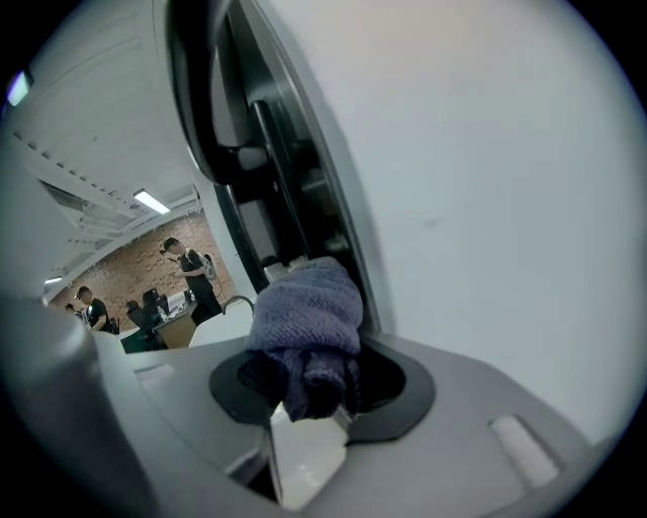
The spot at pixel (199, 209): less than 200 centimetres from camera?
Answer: no
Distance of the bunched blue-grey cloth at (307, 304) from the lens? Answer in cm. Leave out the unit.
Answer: 7.8
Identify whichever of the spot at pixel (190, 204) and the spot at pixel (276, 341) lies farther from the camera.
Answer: spot at pixel (190, 204)
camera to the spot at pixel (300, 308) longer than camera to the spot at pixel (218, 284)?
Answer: no
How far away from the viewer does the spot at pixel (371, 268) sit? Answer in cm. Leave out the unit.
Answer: 8.0
